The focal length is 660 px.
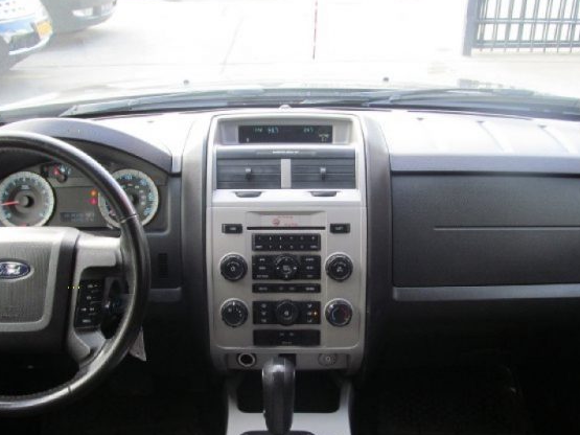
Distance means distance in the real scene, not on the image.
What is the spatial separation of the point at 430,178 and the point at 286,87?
2.18 ft

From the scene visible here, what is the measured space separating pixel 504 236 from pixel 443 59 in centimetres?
138

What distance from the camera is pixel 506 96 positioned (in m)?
2.49

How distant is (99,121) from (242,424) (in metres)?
1.14

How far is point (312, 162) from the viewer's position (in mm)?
2114

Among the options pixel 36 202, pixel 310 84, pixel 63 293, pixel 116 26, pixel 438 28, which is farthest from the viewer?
pixel 438 28

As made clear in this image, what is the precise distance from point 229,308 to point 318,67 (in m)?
1.16

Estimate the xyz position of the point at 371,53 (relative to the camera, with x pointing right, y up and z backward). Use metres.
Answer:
(0.41, 0.82, -3.35)

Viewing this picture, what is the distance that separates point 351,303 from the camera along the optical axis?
211cm

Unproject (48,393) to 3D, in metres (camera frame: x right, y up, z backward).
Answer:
(-0.61, -0.45, -1.66)

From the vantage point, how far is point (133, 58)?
299cm

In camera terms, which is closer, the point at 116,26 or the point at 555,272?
the point at 555,272

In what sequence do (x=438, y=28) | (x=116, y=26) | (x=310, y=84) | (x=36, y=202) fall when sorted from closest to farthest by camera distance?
(x=36, y=202) → (x=310, y=84) → (x=116, y=26) → (x=438, y=28)

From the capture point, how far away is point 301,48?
3.08m

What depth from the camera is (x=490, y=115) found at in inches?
97.6

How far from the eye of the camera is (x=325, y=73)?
8.67 feet

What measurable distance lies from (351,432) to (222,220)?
85 cm

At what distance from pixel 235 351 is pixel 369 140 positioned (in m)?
0.82

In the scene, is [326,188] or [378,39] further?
[378,39]

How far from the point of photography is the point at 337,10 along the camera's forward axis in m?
3.61

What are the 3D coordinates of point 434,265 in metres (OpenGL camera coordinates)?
(0.47, -0.16, -2.18)

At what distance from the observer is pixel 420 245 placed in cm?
216

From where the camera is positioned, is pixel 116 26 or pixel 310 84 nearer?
pixel 310 84
